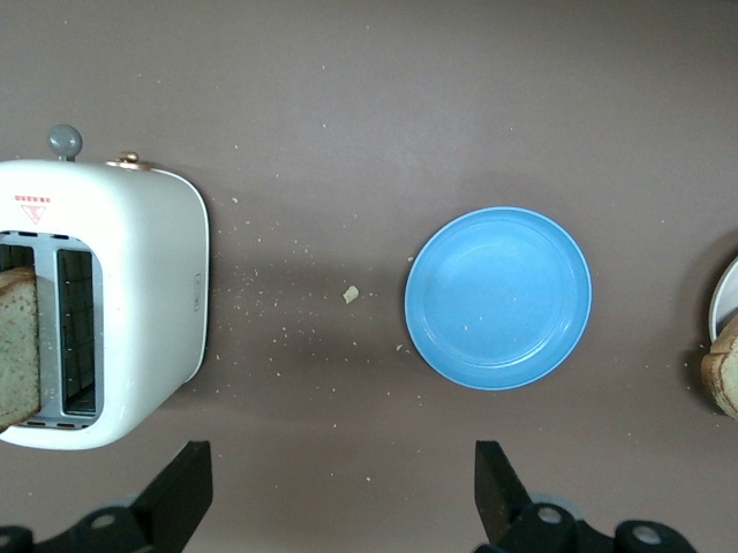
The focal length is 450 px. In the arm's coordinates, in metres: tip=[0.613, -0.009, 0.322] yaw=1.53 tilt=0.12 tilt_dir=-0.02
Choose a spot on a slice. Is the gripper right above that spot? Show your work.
Slice: pixel (19, 308)
Spot straight below the gripper: (362, 277)
Gap right in the image ≈ -0.238 m
Gap up in the image ≈ 0.017 m, ignoring height (the point only appears below the landing spot because of the viewpoint)
Image right, in the arm's axes = (cos(yaw), sin(yaw)) = (cos(1.53), sin(1.53)) = (0.041, 0.999)
Image up, in the arm's axes = (-sin(yaw), cos(yaw)) = (-0.999, 0.041)
Move = gap right × image right + gap up × image up = -0.238 × (0.041, 0.999) + 0.017 × (-0.999, 0.041) = (-0.027, -0.237) m
New position = tip + move = (0.613, -0.009) + (-0.027, -0.237) = (0.586, -0.246) m
Length of the move = √((-0.027)² + (-0.237)²) = 0.239 m
Lined up (within 0.02 m)? 0.239 ≥ 0.02, so no
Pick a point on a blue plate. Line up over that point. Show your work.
Blue plate: pixel (498, 293)
Spot straight below the gripper: (362, 277)
Gap right in the image ≈ 0.148 m
Gap up in the image ≈ -0.020 m
Image right, in the arm's axes = (cos(yaw), sin(yaw)) = (cos(1.53), sin(1.53)) = (0.041, 0.999)
Image up, in the arm's axes = (-sin(yaw), cos(yaw)) = (-0.999, 0.041)
Move = gap right × image right + gap up × image up = 0.148 × (0.041, 0.999) + (-0.020) × (-0.999, 0.041) = (0.026, 0.147) m
New position = tip + move = (0.613, -0.009) + (0.026, 0.147) = (0.639, 0.138) m
Length of the move = √(0.026² + 0.147²) = 0.149 m
Already lined up (within 0.02 m)? 0.149 ≥ 0.02, so no
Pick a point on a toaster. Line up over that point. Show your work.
Toaster: pixel (113, 236)
Spot straight below the gripper: (362, 277)
Gap right in the image ≈ -0.172 m
Gap up in the image ≈ 0.065 m
Image right, in the arm's axes = (cos(yaw), sin(yaw)) = (cos(1.53), sin(1.53)) = (0.041, 0.999)
Image up, in the arm's axes = (-sin(yaw), cos(yaw)) = (-0.999, 0.041)
Move = gap right × image right + gap up × image up = -0.172 × (0.041, 0.999) + 0.065 × (-0.999, 0.041) = (-0.072, -0.169) m
New position = tip + move = (0.613, -0.009) + (-0.072, -0.169) = (0.541, -0.178) m
Length of the move = √((-0.072)² + (-0.169)²) = 0.184 m
Already lined up (within 0.02 m)? 0.184 ≥ 0.02, so no
